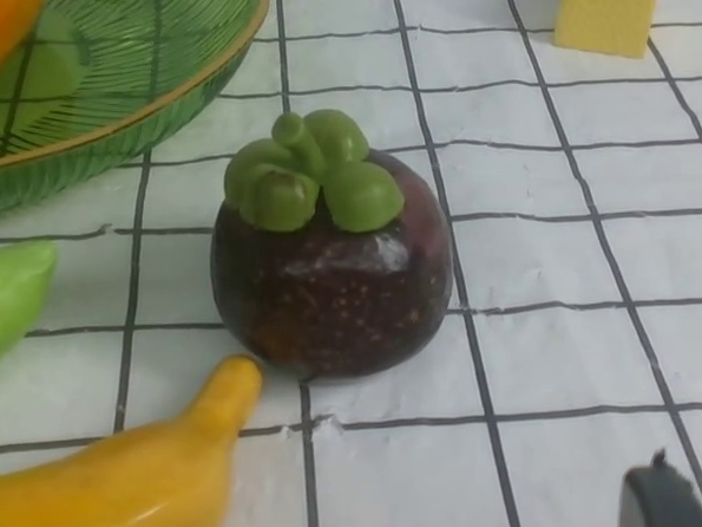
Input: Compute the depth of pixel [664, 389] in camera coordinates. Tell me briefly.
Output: About 0.286 meters.
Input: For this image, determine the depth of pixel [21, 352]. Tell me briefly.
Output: That's 0.298 meters.
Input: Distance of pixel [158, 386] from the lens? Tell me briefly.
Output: It's about 0.288 meters away.
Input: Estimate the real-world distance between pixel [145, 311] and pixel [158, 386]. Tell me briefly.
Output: 0.031 meters or so.
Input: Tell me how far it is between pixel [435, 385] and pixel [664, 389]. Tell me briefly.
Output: Around 0.061 meters, point to point.
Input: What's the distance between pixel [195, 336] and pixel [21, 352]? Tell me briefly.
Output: Looks like 0.048 meters.
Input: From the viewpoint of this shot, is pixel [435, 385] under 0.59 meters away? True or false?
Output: true
